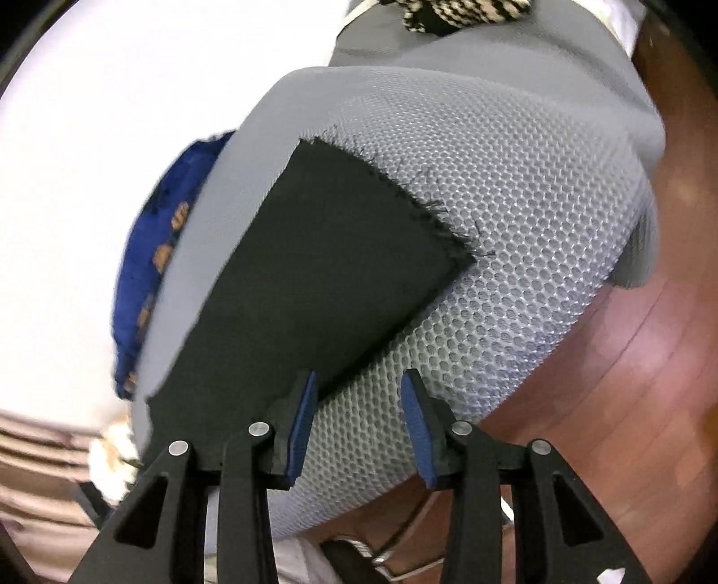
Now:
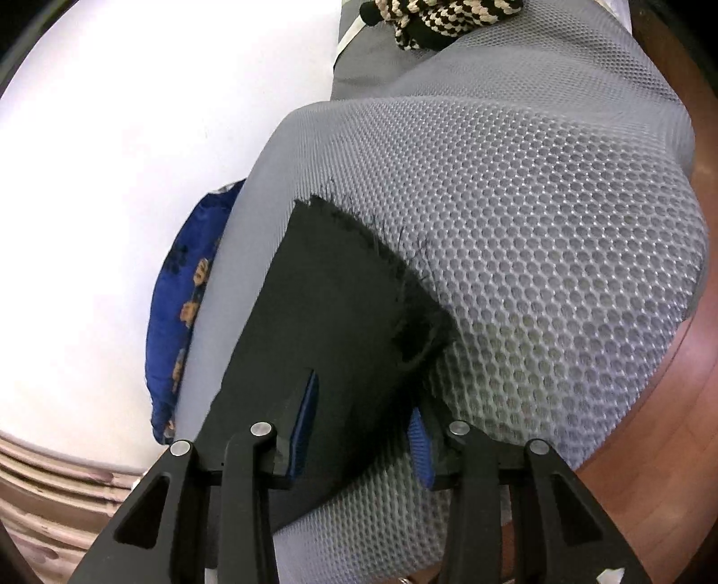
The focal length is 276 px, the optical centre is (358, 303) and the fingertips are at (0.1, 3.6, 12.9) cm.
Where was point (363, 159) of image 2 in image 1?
[366, 112]
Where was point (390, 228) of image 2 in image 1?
[388, 163]
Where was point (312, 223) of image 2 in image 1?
[316, 158]
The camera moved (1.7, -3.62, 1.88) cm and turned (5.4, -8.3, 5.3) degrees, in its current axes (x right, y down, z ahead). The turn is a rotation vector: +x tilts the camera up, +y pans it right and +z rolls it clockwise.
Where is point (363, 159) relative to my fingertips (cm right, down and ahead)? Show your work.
In image 1: (366, 112)
Lens distortion: too large to triangulate
Depth by eye ≈ 18.1 cm
Right of the camera ≈ 0.4 cm
Down from the camera ≈ -10.5 cm
Offset = (right, down, depth) - fingertips = (0.4, -10.5, 18.1) - (0.1, 3.6, 12.9) = (0.3, -14.1, 5.2) cm
Between the fingers? no
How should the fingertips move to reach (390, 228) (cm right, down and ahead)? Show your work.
In image 1: (388, 163)
Lens distortion: too large to triangulate
Depth by eye ≈ 14.5 cm
Right of the camera ≈ 1.8 cm
Down from the camera ≈ -4.1 cm
Offset = (right, down, depth) - fingertips = (1.8, -4.1, 14.5) - (0.1, 3.6, 12.9) = (1.7, -7.7, 1.6) cm
Between the fingers? no
